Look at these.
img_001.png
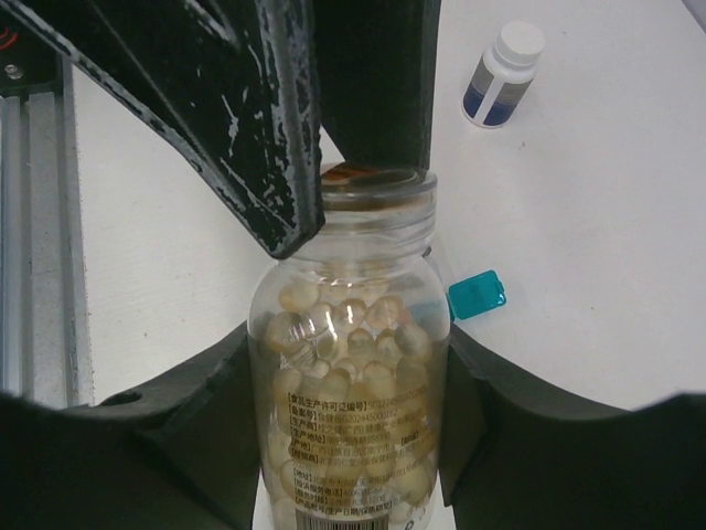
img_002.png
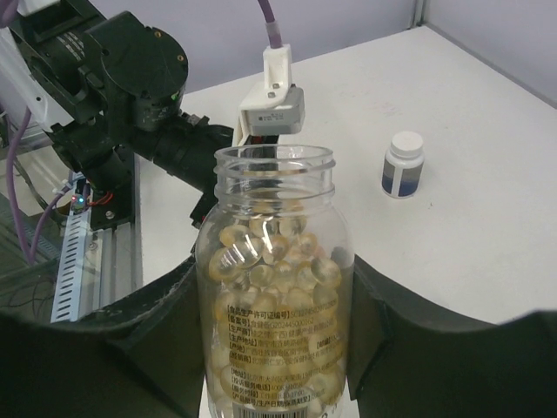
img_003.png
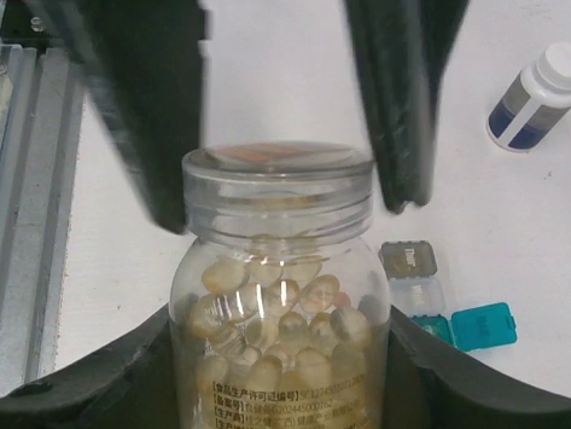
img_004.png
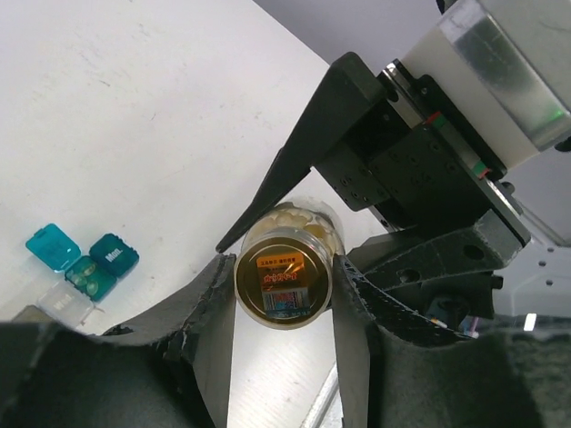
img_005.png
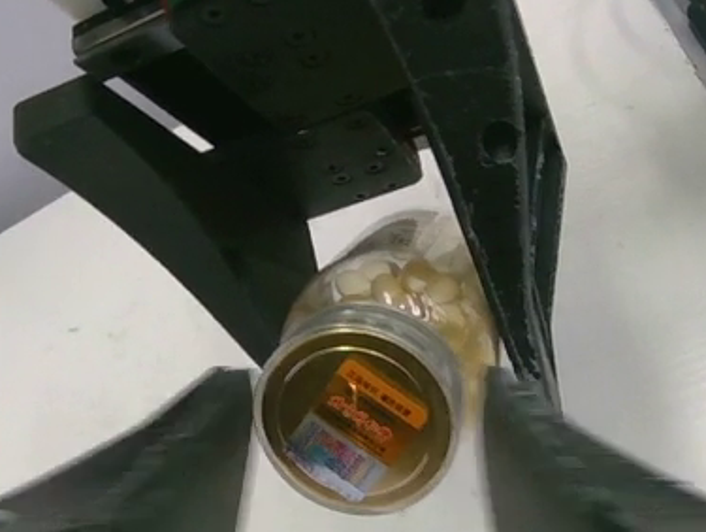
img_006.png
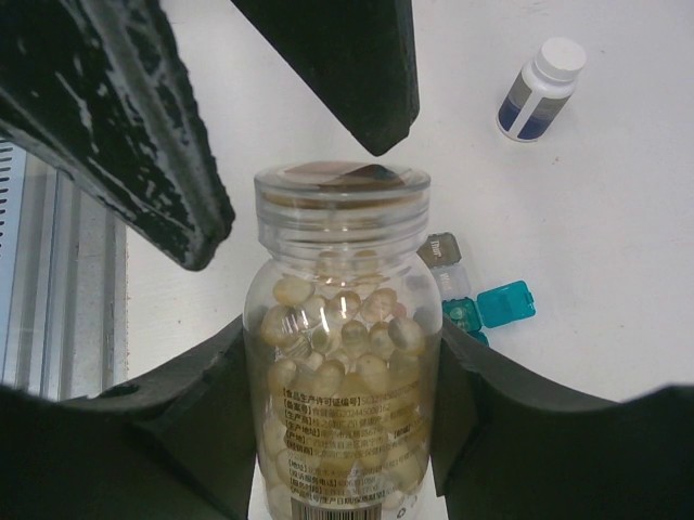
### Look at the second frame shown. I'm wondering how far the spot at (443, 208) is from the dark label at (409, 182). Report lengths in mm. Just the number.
61

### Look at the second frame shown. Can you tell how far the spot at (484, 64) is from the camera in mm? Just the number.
675

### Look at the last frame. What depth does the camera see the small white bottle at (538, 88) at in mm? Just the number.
366

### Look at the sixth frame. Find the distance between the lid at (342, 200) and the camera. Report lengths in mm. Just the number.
80

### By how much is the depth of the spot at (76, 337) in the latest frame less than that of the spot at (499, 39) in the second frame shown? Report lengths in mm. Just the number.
341

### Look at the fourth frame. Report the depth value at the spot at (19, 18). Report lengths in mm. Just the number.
418

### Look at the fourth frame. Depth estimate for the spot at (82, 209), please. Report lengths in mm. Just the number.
362

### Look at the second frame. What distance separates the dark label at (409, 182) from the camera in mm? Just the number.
460

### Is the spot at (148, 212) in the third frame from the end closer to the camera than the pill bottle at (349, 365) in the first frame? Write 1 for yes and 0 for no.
0

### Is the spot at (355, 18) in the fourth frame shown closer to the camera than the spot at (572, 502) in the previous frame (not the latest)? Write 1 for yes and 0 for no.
0

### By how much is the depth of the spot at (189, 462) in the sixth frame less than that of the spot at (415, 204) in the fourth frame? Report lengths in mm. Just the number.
92

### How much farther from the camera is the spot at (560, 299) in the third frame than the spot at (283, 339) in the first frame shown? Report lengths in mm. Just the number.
272

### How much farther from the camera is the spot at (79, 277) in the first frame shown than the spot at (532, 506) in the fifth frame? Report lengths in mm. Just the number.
259

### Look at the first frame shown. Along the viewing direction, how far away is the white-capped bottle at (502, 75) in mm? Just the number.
368

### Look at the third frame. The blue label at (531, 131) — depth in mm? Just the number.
405

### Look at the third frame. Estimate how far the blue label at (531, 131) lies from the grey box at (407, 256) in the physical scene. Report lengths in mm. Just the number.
170

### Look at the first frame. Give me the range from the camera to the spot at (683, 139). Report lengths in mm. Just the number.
446

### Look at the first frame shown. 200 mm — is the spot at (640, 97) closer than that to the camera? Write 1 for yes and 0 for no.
0

